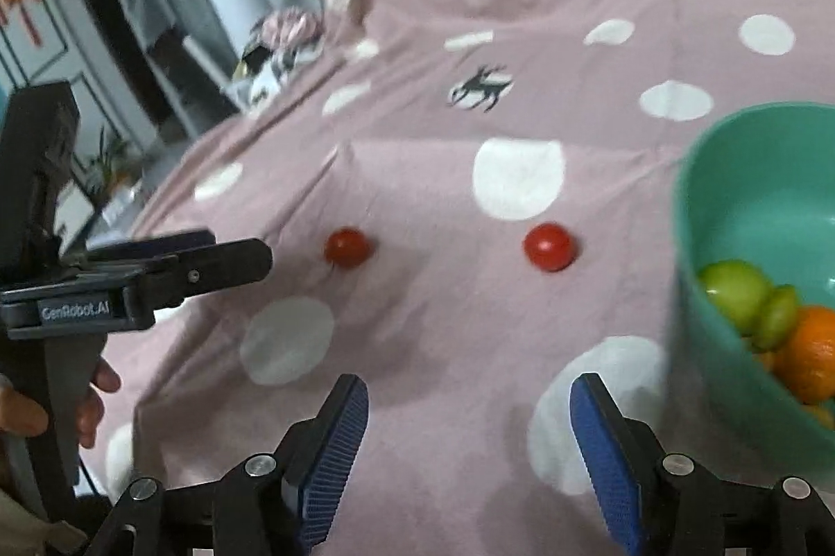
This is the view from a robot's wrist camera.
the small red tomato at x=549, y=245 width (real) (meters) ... 0.028
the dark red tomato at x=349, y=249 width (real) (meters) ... 0.030
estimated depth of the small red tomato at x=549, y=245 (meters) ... 0.232
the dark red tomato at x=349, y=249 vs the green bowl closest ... green bowl
